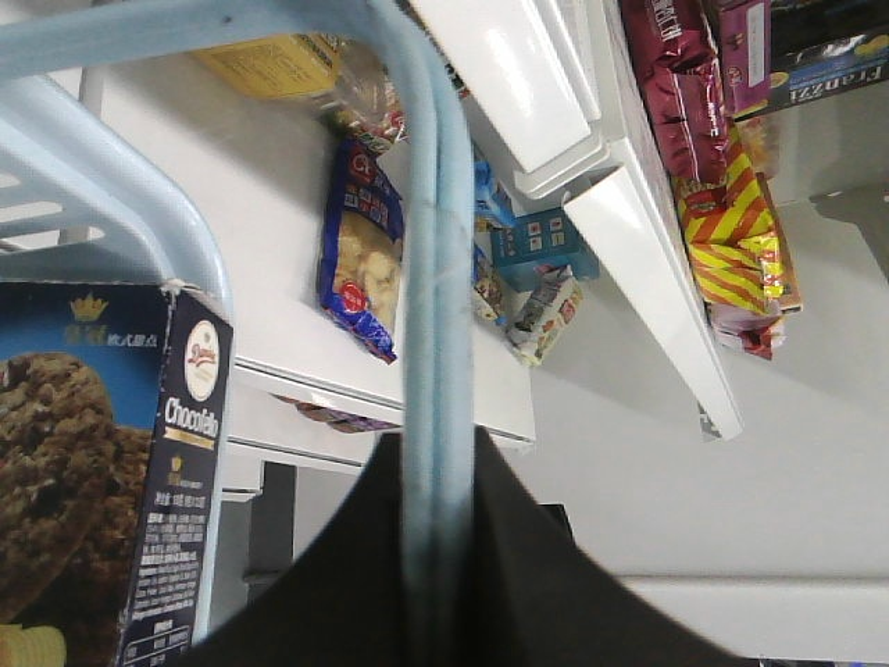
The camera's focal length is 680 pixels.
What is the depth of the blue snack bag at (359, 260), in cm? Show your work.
Actual size ≈ 19.1 cm
Edge pixels: (355, 336), (367, 151)
Size in the image = √((367 - 355)² + (336 - 151)²) = 185 px
Distance = focal length × actual size / size in the image = 680 × 19.1 / 185 = 70.2 cm
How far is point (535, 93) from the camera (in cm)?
21.8
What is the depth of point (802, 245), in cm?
117.6
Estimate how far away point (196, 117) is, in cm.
50.5
